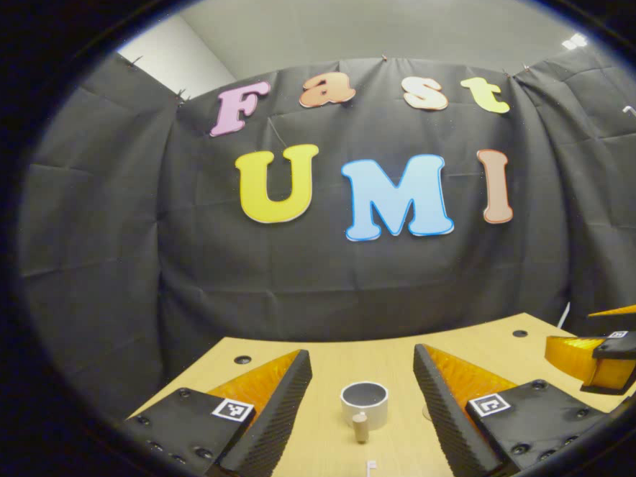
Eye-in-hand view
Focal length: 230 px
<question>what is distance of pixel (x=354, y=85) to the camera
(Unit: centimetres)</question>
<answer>61.9 cm</answer>
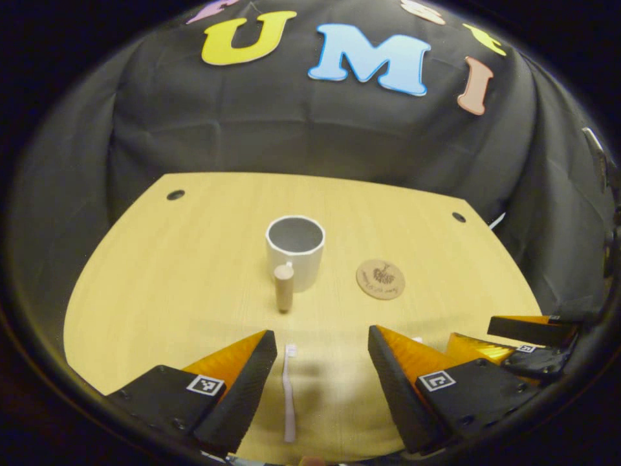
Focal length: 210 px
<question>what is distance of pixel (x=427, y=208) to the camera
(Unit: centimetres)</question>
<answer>59.1 cm</answer>
